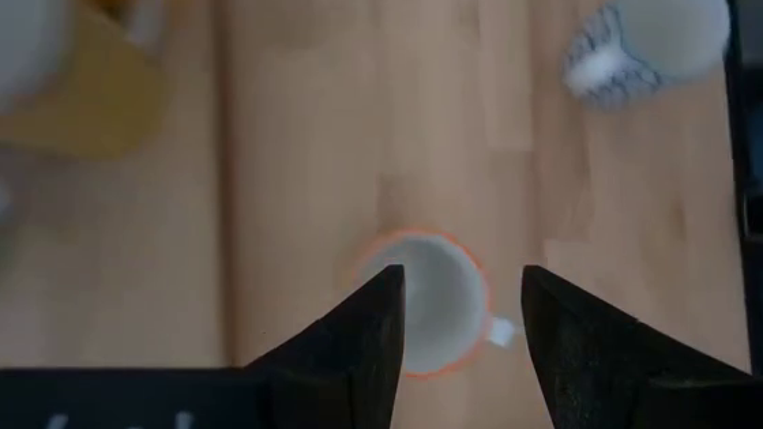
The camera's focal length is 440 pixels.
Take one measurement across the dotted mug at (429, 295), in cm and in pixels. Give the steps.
Actual span ~ 8.0 cm
Opposite edges: (399, 235), (461, 358)
Span in the image = sqrt((461 - 399)**2 + (358 - 235)**2) = 138 px
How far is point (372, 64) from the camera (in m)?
0.362
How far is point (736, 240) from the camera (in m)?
0.411
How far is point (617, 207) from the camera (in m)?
0.392
